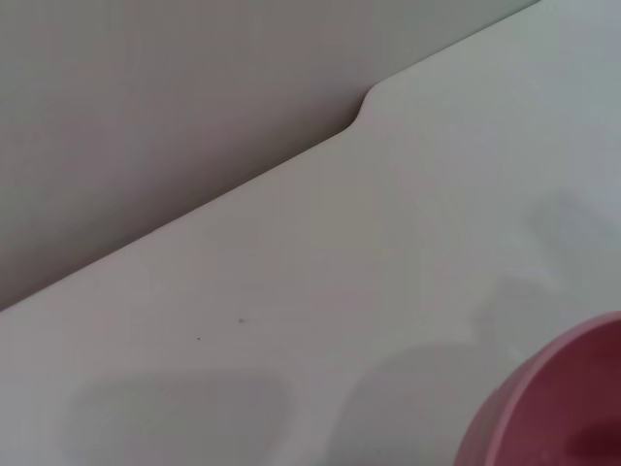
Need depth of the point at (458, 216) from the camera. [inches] I'd say 14.6in.
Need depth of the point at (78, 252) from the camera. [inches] I'd say 14.1in.
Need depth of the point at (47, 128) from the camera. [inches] I'd say 11.2in.
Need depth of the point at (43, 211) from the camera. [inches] I'd say 12.5in.
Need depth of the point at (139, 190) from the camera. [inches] I'd say 14.0in.
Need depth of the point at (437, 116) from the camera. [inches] I'd say 16.9in.
